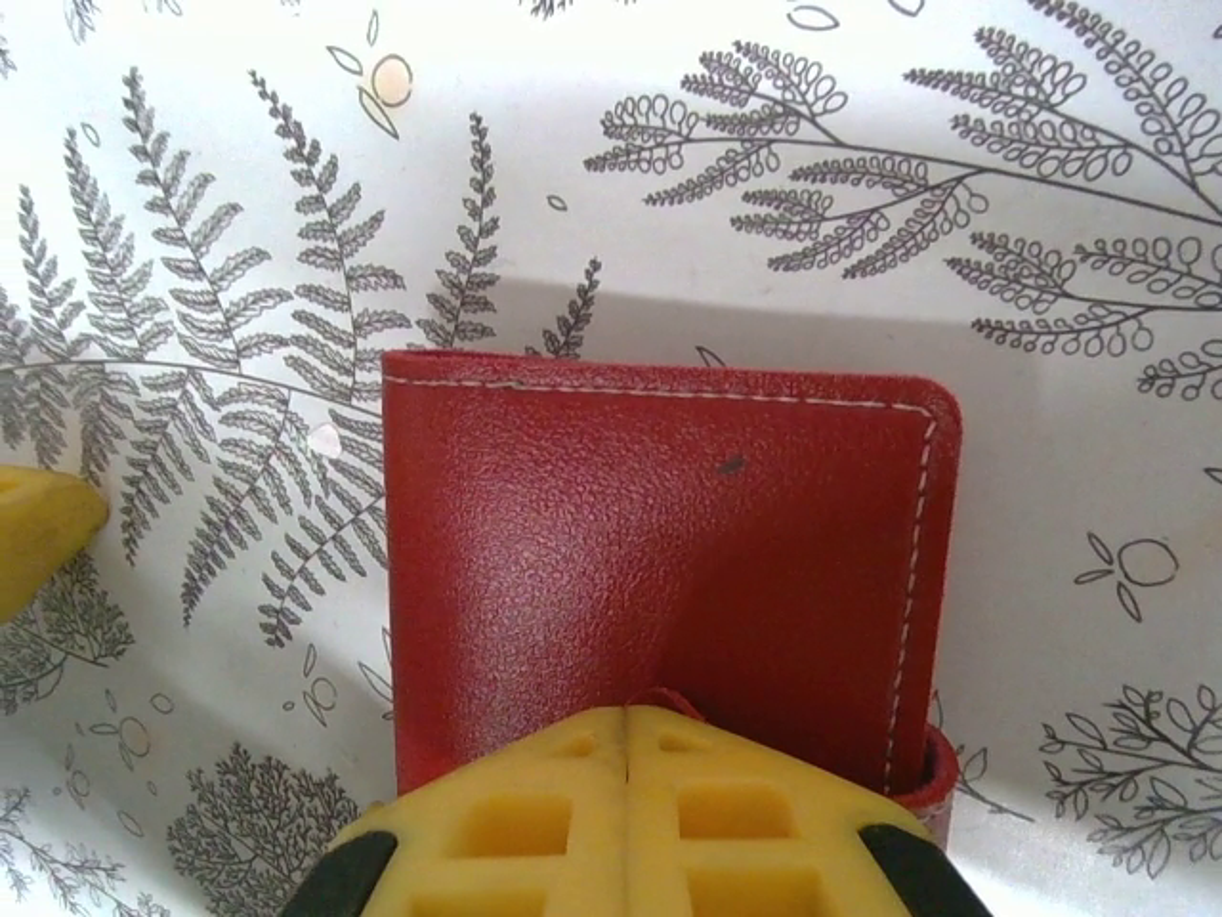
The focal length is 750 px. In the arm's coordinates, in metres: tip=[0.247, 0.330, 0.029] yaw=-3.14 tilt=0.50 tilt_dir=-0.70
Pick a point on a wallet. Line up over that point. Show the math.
Wallet: pixel (711, 539)
Where the gripper would land: (670, 685)
Offset right in the picture ≈ 0.010 m
Offset up in the picture ≈ 0.026 m
Picture right, in the arm's axes = (cos(yaw), sin(yaw)) = (cos(-3.14), sin(-3.14)) = (-1.000, -0.002)
Picture up, in the arm's axes = (-sin(yaw), cos(yaw)) = (0.002, -1.000)
Move = offset right · picture right + offset up · picture up = 0.010 · (-1.000, -0.002) + 0.026 · (0.002, -1.000) = (-0.010, -0.026) m
New position = tip + move = (0.247, 0.330) + (-0.010, -0.026) = (0.237, 0.304) m
Length of the move = √((-0.010)² + (-0.026)²) = 0.028 m
Lined up before the move (within 0.02 m)? 0.028 ≥ 0.02, so no
